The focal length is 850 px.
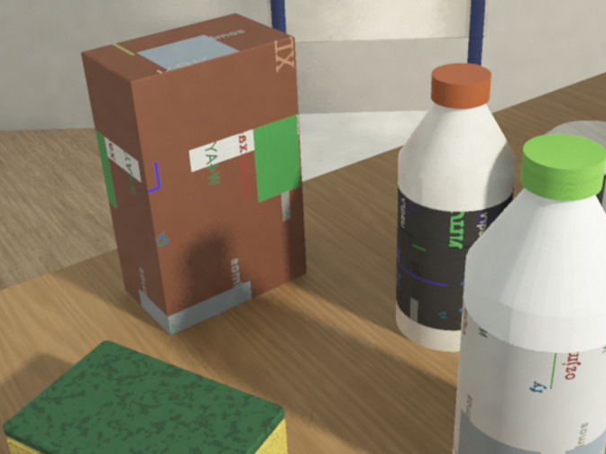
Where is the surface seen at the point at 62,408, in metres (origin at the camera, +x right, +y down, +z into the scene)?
(-0.113, 0.086, 0.401)

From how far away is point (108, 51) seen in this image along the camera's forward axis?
465mm

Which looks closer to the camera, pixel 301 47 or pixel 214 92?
pixel 214 92

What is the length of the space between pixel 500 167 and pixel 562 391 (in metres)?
0.138

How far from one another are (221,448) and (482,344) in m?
0.124

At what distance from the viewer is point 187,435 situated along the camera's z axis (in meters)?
0.383

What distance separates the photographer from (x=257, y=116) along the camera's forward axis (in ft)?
1.577

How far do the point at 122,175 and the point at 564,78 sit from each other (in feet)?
8.133

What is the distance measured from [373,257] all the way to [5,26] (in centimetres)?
243.0

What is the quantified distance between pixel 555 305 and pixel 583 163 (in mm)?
53

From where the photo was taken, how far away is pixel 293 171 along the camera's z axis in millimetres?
514

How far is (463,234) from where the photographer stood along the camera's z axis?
44.3 cm

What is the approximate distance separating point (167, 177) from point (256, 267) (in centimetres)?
9.6

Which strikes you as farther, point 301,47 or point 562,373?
point 301,47

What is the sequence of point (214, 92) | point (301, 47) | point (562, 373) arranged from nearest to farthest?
1. point (562, 373)
2. point (214, 92)
3. point (301, 47)

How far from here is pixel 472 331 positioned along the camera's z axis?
346 millimetres

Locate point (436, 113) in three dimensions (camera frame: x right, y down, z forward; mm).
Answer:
(68, -58, 434)

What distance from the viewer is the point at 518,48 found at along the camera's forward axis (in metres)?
2.681

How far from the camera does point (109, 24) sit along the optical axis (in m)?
2.681

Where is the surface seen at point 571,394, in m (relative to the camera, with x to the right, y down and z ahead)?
(0.106, 0.066, 0.335)

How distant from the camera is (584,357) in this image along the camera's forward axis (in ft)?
1.069

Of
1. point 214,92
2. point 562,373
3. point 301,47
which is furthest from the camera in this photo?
point 301,47

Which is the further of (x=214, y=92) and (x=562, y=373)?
(x=214, y=92)
